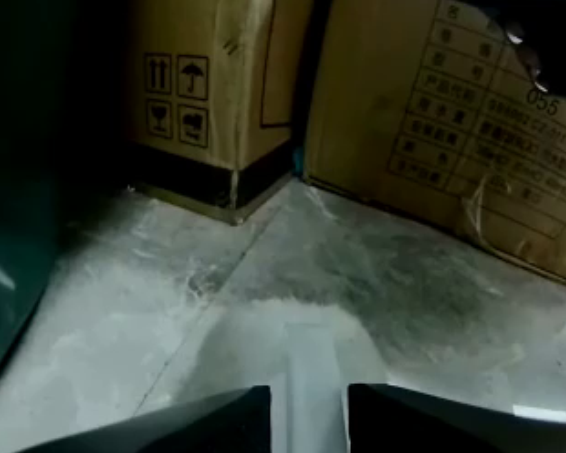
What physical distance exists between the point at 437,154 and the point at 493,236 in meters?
0.157

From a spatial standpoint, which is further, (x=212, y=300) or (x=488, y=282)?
(x=488, y=282)

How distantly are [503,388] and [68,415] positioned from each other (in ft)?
1.177

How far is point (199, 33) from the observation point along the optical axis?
0.239m

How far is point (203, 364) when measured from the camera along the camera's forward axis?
0.188 m

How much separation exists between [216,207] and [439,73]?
1.045 feet

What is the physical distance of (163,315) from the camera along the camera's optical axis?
21.9 centimetres

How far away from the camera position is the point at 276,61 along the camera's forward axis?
29.0cm

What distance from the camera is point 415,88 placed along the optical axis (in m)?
0.311

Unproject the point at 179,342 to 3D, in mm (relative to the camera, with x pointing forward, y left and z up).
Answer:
(201, 83, -90)

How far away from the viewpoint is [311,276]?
0.280 meters

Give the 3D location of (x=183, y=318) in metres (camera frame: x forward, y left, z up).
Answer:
(0.220, 0.085, -0.077)

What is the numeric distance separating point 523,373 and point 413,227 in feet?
0.802

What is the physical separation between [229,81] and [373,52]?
191 mm

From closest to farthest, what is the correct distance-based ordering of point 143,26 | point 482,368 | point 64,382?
point 64,382
point 482,368
point 143,26

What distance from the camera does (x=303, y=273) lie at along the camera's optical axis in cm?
28.3

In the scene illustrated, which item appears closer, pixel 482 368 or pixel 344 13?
pixel 482 368

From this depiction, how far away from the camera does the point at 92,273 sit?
0.245 metres

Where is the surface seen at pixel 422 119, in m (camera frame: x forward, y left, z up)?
(0.326, -0.179, 0.143)

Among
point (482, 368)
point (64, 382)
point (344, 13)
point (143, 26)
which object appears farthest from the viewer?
point (344, 13)

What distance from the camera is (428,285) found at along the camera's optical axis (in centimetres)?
28.9

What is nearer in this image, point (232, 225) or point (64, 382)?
point (64, 382)

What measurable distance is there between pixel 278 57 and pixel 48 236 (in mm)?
303
